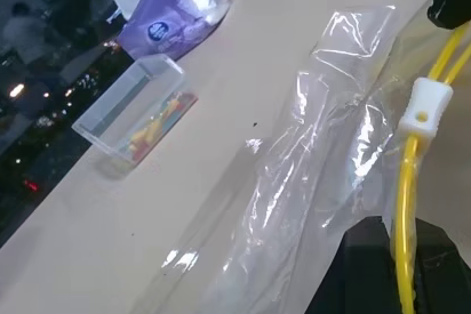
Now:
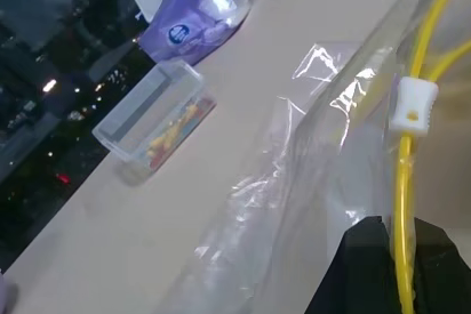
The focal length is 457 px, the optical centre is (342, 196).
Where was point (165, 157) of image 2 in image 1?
[147, 150]
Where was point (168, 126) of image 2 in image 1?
[150, 120]
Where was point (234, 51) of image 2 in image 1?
[215, 48]
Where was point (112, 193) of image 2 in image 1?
[92, 189]
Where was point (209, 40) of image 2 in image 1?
[189, 37]
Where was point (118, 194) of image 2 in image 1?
[98, 190]
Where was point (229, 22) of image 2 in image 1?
[209, 19]
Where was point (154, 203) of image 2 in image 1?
[139, 195]
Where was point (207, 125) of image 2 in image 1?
[190, 118]
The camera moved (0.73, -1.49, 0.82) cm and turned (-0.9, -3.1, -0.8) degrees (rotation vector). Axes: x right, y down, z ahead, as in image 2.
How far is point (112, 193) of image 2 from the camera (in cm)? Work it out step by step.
Same point in image 1: (92, 189)
Lens distortion: small
Without the rotation = (92, 189) rotated by (0.9, 3.1, 0.8) degrees = (123, 179)
Shift in y = 179 - 193 = -14 px
Pixels from centre = 179 - 196 = -17 px
Depth = (focal length * move down - pixels from centre * move ahead) / shift = (457 * (-1.49) - (-17) * 0.82) / (-14) = (-680.93 - (-13.94)) / (-14) = -666.99 / (-14) = 47.6 cm
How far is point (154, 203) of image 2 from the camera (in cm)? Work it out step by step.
Same point in image 1: (139, 195)
Lens distortion: small
Without the rotation = (139, 195) rotated by (0.9, 3.1, 0.8) degrees = (168, 185)
Shift in y = 185 - 203 = -18 px
Pixels from centre = 185 - 196 = -11 px
Depth = (focal length * move down - pixels from centre * move ahead) / shift = (457 * (-1.49) - (-11) * 0.82) / (-18) = (-680.93 - (-9.02)) / (-18) = -671.91 / (-18) = 37.3 cm
